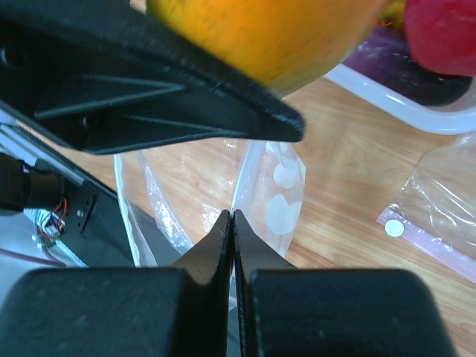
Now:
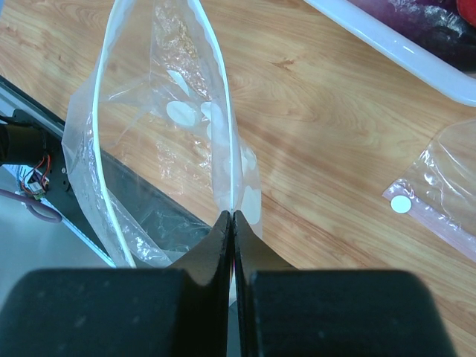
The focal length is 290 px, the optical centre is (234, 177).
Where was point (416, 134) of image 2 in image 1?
[401, 162]
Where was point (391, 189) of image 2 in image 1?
[384, 214]
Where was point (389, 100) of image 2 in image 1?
[373, 133]
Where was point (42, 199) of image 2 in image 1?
[57, 242]
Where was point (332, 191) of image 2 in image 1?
[329, 220]
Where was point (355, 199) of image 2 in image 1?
[352, 226]
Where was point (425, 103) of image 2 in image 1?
[405, 134]
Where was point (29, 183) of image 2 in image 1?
[46, 227]
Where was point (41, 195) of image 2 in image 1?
[56, 238]
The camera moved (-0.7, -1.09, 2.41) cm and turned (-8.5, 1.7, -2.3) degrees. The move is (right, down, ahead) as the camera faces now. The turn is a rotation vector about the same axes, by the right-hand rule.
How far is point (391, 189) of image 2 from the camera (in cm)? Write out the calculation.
Same point in image 1: (384, 214)
Lens distortion: small
Corrected for the turn = (384, 214) rotated by (8.5, -1.7, 2.3) degrees = (371, 176)
Disparity in x = 371 − 391 = -20 px
Pixels from centre = 371 − 234 = 137 px
Depth = (focal length × move right − pixels from centre × move ahead) / disparity = (290 × (-0.7) − 137 × 2.41) / (-20) = (-203 − 330.17) / (-20) = -533.17 / (-20) = 26.7 cm
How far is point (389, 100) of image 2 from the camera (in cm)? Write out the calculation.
Same point in image 1: (373, 133)
Lens distortion: small
Corrected for the turn = (373, 133) rotated by (8.5, -1.7, 2.3) degrees = (369, 94)
Disparity in x = 369 − 389 = -20 px
Pixels from centre = 369 − 234 = 135 px
Depth = (focal length × move right − pixels from centre × move ahead) / disparity = (290 × (-0.7) − 135 × 2.41) / (-20) = (-203 − 325.35) / (-20) = -528.35 / (-20) = 26.4 cm
